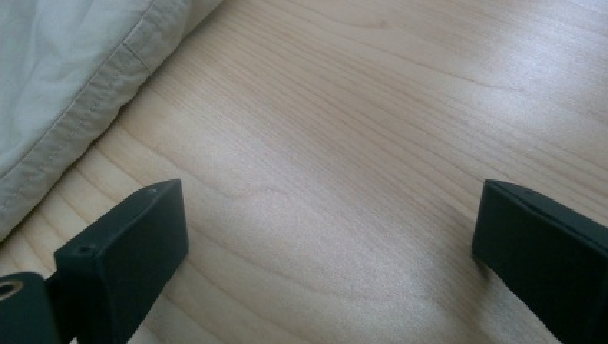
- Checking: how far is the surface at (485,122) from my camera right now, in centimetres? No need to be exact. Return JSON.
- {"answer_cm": 12}
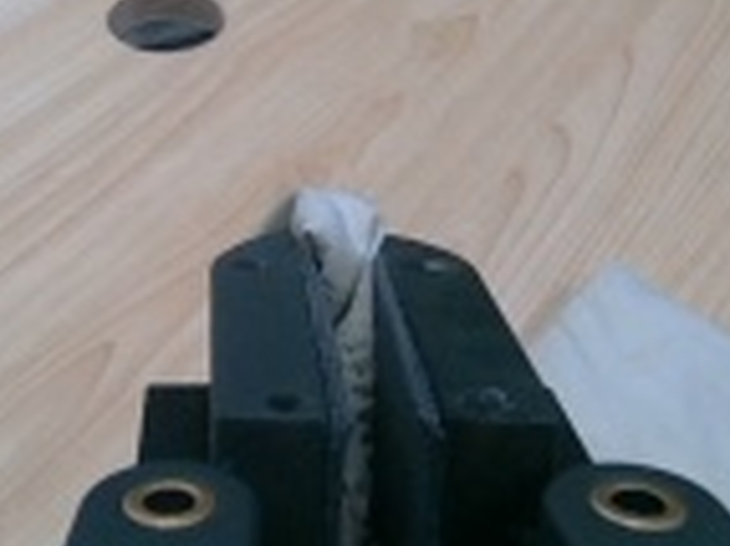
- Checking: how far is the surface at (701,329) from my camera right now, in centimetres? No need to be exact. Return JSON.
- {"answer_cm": 33}
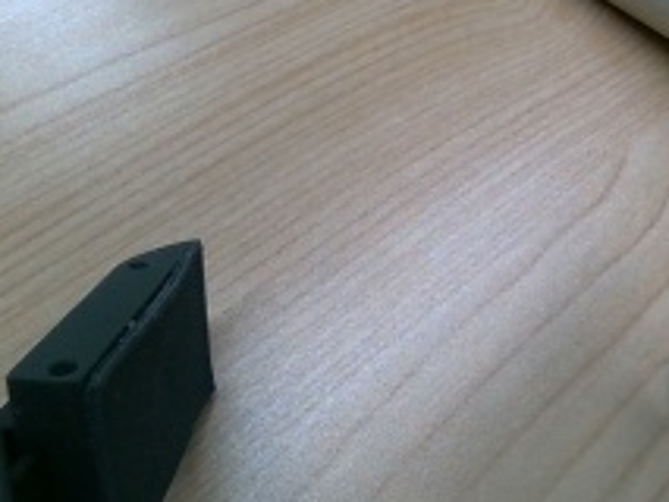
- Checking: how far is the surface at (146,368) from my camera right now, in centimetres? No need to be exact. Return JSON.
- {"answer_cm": 7}
